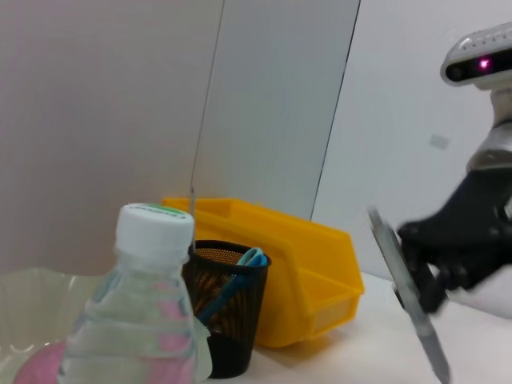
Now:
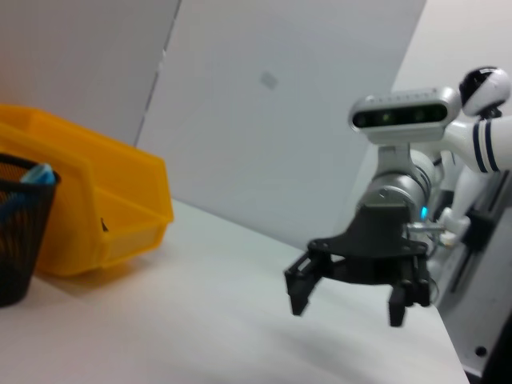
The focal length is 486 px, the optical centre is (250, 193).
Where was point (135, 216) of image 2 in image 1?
[328, 289]
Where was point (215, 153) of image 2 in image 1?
[391, 220]
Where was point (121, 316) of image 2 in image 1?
out of view
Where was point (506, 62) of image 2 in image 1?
out of view
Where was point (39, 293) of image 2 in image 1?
[259, 364]
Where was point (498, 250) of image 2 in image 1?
out of view
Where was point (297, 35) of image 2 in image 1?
[465, 95]
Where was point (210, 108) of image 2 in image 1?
[380, 177]
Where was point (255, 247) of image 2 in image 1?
[448, 316]
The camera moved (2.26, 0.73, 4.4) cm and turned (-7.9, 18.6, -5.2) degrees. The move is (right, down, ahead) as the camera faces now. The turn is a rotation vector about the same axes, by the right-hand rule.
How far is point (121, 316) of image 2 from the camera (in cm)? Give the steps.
Match in image 1: out of view, so can't triangulate
Depth by eye ≈ 43.4 cm
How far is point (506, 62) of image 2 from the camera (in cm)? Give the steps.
Match in image 1: out of view, so can't triangulate
Depth by eye ≈ 241.6 cm
